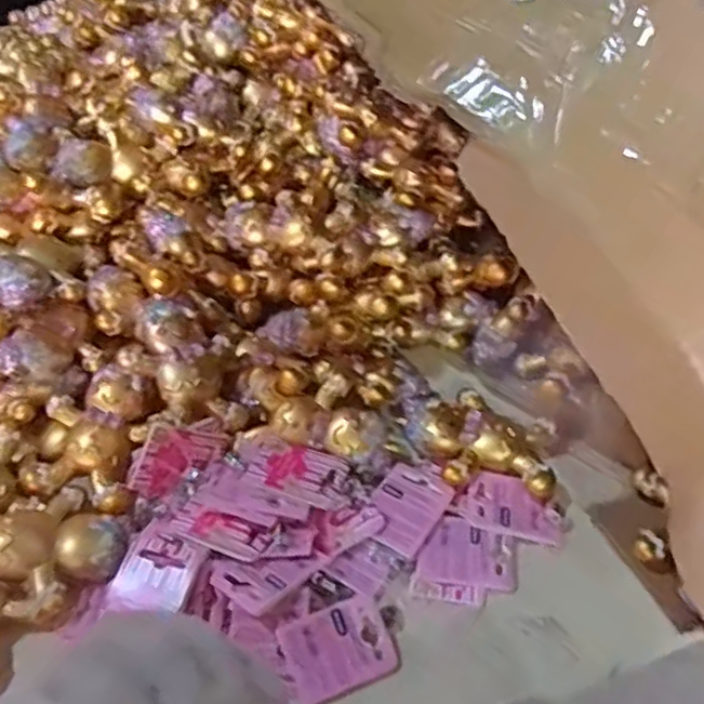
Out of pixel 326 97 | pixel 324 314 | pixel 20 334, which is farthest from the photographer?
pixel 326 97

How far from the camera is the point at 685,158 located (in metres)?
0.320

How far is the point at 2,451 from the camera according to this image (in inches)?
20.66

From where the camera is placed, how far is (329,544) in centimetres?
48.1

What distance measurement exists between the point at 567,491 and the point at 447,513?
9.0 cm

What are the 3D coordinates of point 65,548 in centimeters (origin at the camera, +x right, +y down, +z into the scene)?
(-18.6, 12.8, 48.1)

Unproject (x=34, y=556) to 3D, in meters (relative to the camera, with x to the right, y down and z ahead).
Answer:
(-0.205, 0.132, 0.477)

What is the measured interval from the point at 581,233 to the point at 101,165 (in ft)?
1.534

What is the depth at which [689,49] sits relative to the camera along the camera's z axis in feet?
1.078

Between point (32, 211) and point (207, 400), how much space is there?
229mm

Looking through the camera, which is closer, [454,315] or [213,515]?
[213,515]

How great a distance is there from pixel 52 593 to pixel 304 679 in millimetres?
163

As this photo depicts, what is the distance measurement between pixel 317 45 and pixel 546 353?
16.38 inches

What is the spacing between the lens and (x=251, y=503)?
47.9 centimetres

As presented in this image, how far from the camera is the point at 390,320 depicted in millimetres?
582

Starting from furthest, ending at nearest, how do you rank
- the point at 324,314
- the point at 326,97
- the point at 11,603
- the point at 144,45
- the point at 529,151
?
the point at 144,45 > the point at 326,97 > the point at 324,314 > the point at 11,603 > the point at 529,151

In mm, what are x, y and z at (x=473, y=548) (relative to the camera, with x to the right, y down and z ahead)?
(79, 128, 482)

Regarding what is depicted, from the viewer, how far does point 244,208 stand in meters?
0.612

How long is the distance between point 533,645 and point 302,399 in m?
0.220

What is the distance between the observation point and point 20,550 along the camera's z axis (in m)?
0.470

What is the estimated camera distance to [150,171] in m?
0.664

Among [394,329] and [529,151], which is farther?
[394,329]

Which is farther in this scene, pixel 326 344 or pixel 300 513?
pixel 326 344
